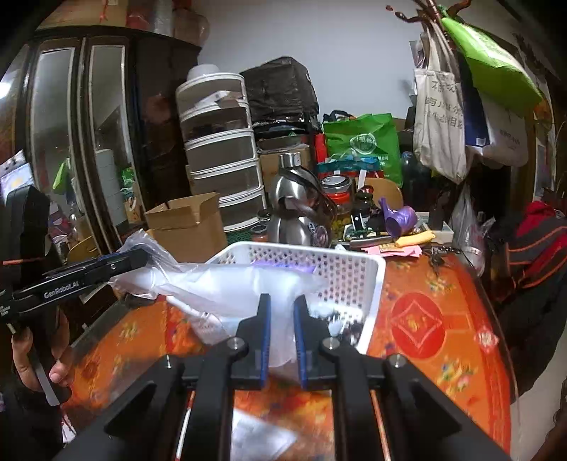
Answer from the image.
**Question:** Please tell me the depth of pixel (118,116) as seen from the camera. In centimetres, please. No need to be exact. Just the number.
**Answer:** 173

**Question:** Depth estimate for pixel (355,287), please. In centimetres, please. No need to be exact. Just the number.
**Answer:** 37

**Question:** which of pixel (332,86) and pixel (104,279) does the camera see from farther away
**Answer:** pixel (332,86)

**Question:** What's the camera's distance to pixel (377,226) (centimetres)? No need to be exact. Just the number.
**Answer:** 59

**Question:** Pixel (355,287) from pixel (282,157), distance (centimetres)? No need to be exact. Just the number.
**Answer:** 32

**Question:** In three-dimensional space, how far apart are pixel (191,231) and pixel (377,226) (centimetres)? No need to be exact. Just the number.
**Answer:** 53

